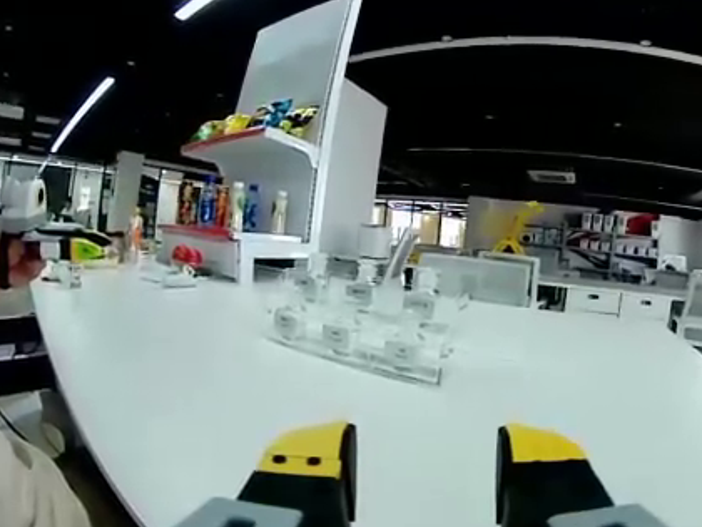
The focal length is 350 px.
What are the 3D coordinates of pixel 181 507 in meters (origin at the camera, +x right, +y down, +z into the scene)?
(-0.136, 0.173, 0.191)

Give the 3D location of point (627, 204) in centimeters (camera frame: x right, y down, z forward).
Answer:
(434.3, -95.1, 431.3)

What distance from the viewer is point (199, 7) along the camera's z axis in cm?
205.2

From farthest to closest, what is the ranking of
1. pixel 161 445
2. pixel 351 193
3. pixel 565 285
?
pixel 351 193
pixel 565 285
pixel 161 445

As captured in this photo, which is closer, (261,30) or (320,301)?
(320,301)

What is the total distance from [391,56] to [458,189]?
3.103m

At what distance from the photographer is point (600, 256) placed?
4.563 m

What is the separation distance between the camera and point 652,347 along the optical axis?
2.001ft

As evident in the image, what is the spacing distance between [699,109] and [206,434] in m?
4.278

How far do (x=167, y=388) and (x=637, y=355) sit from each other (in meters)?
0.854

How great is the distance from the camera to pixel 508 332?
79.1cm

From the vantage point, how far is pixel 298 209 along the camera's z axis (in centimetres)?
142.7

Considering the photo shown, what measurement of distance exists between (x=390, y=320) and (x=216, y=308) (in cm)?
47.3

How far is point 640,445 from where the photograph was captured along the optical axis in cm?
24.9

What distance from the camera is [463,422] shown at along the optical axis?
359 millimetres

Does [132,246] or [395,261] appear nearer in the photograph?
[132,246]

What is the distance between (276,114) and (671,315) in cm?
273.1

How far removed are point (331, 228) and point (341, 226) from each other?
0.496 feet

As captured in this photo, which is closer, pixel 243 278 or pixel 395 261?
pixel 243 278

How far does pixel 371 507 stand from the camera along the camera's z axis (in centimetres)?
22.1

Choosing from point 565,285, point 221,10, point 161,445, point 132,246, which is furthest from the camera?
point 221,10

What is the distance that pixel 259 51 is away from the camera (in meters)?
1.706

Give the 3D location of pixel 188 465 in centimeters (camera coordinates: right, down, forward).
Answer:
(-14.9, 16.8, 24.3)
